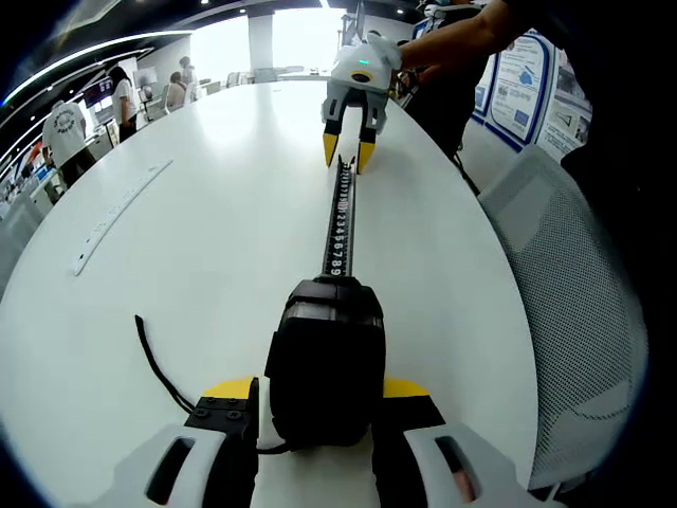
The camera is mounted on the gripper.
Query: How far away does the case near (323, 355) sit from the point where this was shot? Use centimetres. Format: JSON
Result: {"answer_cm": 7.5}
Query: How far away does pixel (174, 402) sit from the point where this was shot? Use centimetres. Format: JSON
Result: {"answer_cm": 11.8}
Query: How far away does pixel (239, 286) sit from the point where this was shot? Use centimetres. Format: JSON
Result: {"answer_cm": 18.4}
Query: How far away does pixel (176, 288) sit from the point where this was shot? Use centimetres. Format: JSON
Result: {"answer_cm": 17.8}
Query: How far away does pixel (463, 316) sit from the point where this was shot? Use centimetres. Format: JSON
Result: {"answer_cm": 17.4}
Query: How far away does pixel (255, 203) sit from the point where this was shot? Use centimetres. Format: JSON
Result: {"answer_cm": 25.3}
